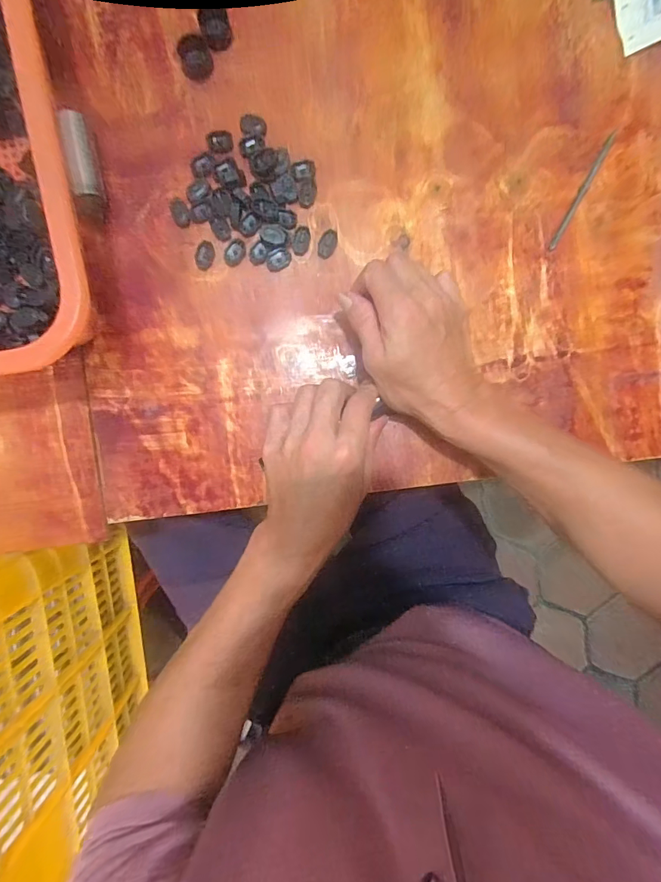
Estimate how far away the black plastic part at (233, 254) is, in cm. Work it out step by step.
Opposite edges: (235, 238), (235, 267)
Physical size: about 2.4 cm
Size in pixels = 267 - 238 = 29 px
Focal length: about 420 px
Distance from the camera = focal length * physical size / size in pixels = 420 * 2.4 / 29 = 34.8 cm
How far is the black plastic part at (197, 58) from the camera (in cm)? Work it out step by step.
Opposite edges: (188, 34), (203, 82)
Physical size: about 4.2 cm
Size in pixels = sqrt((203 - 188)^2 + (82 - 34)^2) = 50 px
Distance from the camera = focal length * physical size / size in pixels = 420 * 4.2 / 50 = 35.3 cm
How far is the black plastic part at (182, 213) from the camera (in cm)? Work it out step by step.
Opposite edges: (176, 197), (184, 228)
Physical size: about 2.7 cm
Size in pixels = sqrt((184 - 176)^2 + (228 - 197)^2) = 32 px
Distance from the camera = focal length * physical size / size in pixels = 420 * 2.7 / 32 = 35.4 cm
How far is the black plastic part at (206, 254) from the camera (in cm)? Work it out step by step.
Opposite edges: (204, 240), (204, 271)
Physical size: about 2.6 cm
Size in pixels = 271 - 240 = 31 px
Distance from the camera = focal length * physical size / size in pixels = 420 * 2.6 / 31 = 35.2 cm
